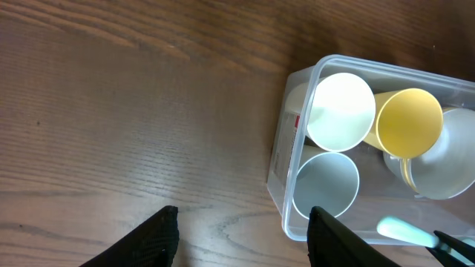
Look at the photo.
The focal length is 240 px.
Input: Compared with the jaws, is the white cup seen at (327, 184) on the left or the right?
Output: right
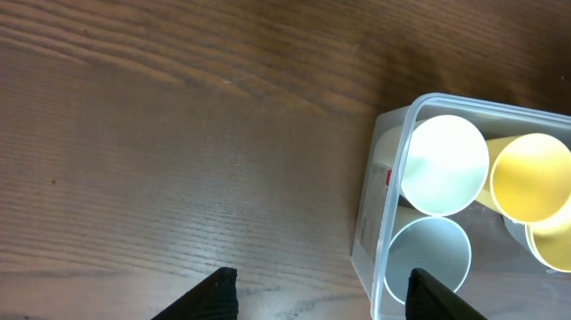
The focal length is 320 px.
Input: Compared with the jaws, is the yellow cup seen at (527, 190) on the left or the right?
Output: right
